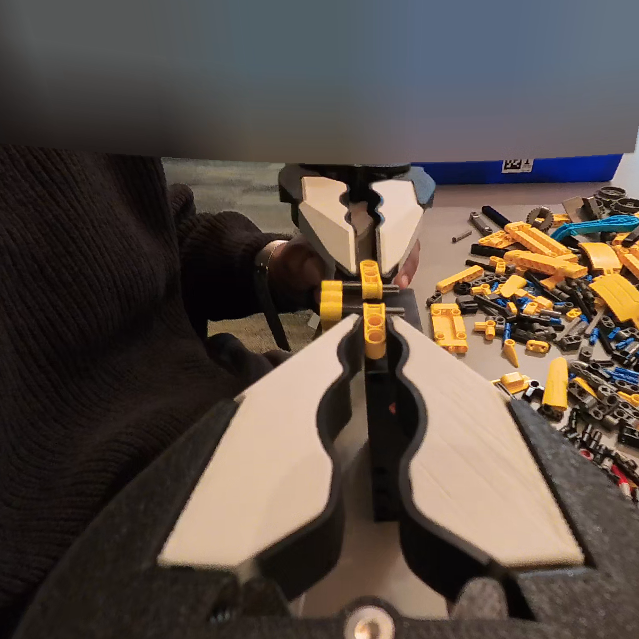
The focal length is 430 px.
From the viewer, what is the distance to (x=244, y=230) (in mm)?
424

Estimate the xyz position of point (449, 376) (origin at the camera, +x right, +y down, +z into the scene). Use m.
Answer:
(0.033, 0.014, 0.100)

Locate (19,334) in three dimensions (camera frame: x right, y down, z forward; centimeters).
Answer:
(-13.9, 1.0, 22.8)

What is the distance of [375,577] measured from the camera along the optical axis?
187mm

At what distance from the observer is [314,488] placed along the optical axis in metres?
0.07

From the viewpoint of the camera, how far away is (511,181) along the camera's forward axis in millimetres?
582

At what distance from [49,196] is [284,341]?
0.699 ft

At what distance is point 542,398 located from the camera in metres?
0.26

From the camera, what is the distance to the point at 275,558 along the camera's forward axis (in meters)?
0.06

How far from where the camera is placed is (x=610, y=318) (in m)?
0.32

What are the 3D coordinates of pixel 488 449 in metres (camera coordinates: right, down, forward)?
(0.034, 0.026, 0.077)

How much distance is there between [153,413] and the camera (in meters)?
0.28

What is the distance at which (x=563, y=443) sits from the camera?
7.6 centimetres
